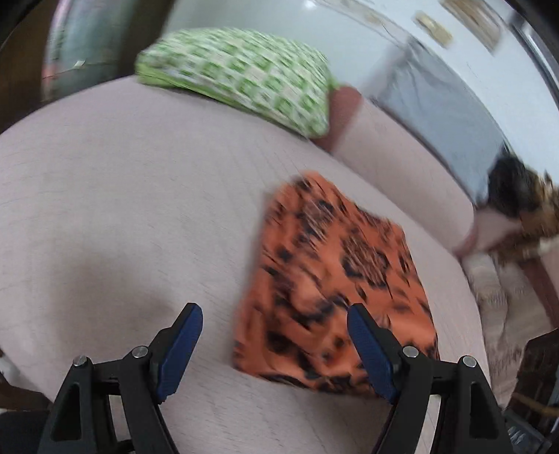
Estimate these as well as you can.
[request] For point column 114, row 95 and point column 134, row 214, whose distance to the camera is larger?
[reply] As for point column 114, row 95 and point column 134, row 214, the farther away is point column 114, row 95.
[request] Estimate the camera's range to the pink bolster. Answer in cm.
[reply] From where the picture was taken, the pink bolster is about 61.7 centimetres away.
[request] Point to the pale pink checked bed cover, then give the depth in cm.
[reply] column 127, row 199, 20.4 centimetres
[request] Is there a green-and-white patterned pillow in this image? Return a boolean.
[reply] true
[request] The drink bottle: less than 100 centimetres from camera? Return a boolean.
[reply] No drink bottle in view, so I can't say.
